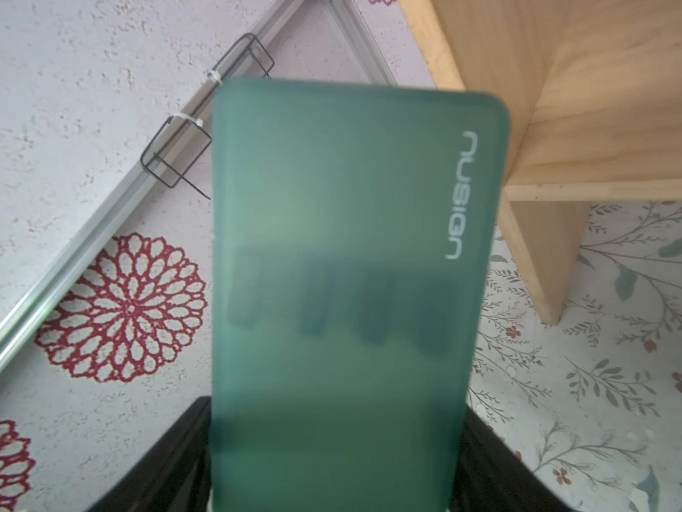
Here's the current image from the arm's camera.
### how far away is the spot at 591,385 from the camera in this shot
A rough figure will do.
Depth: 29 centimetres.

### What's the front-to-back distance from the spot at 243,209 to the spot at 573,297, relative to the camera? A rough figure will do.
by 26 centimetres

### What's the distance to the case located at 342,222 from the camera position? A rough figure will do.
Maybe 7 centimetres.

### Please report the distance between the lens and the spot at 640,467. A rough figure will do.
Maybe 24 centimetres.

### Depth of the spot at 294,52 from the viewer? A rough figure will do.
It's roughly 49 centimetres from the lens.

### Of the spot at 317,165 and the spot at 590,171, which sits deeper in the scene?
The spot at 590,171, it's more distant.

